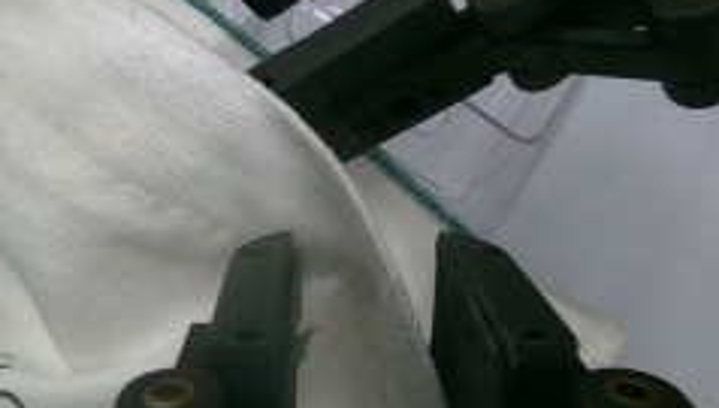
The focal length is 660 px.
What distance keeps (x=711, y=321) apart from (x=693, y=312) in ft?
0.04

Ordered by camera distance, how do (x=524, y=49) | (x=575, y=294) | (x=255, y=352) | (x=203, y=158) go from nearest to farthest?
(x=255, y=352)
(x=203, y=158)
(x=524, y=49)
(x=575, y=294)

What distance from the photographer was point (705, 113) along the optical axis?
0.40 meters

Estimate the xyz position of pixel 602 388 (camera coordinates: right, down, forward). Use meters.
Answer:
(0.025, 0.019, 0.070)

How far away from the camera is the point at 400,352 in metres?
0.10

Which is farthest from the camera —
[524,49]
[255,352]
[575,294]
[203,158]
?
[575,294]

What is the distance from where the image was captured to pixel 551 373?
0.239 feet

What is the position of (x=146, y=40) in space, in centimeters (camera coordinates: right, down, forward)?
(-3.4, -2.6, 10.4)

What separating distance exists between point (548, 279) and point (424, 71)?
0.788ft

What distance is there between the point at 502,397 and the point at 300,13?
316 mm

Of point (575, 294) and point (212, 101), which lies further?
point (575, 294)

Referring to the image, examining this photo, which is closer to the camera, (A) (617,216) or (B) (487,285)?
(B) (487,285)

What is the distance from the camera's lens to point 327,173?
3.58 inches

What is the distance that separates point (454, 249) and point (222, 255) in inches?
1.37

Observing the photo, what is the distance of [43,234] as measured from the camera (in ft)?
0.36

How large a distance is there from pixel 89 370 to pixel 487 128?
291 mm

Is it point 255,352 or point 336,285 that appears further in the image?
point 336,285

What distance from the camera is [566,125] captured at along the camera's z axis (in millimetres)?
376

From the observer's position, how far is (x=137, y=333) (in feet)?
0.33

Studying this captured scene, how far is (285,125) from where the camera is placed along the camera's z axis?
0.340 ft

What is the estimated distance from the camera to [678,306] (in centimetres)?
35.6

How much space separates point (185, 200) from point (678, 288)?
0.33 meters

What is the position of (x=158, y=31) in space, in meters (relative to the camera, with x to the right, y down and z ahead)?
(-0.032, -0.027, 0.104)
